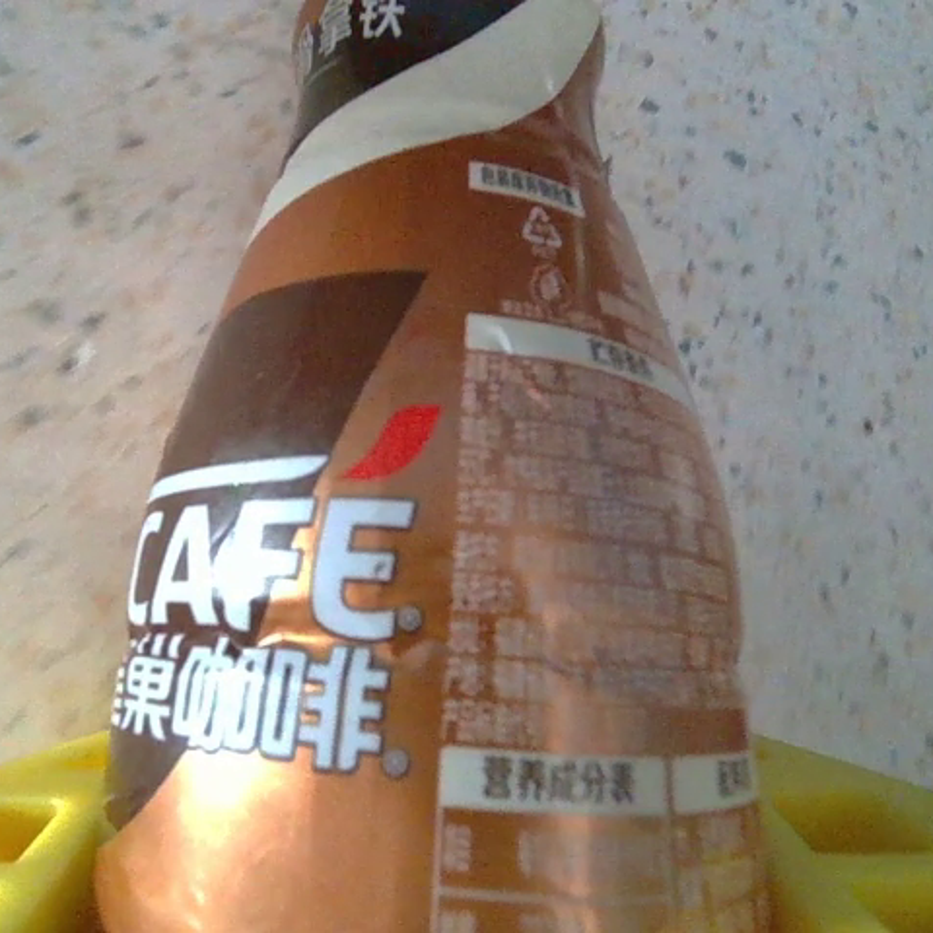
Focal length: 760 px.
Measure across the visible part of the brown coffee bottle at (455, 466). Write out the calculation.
True size: about 5.0 cm
Edges: (160, 466), (714, 466)
Size in pixels = 714 - 160 = 554 px
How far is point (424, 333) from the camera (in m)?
0.060
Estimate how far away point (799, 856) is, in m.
0.060
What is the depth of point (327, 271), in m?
0.065
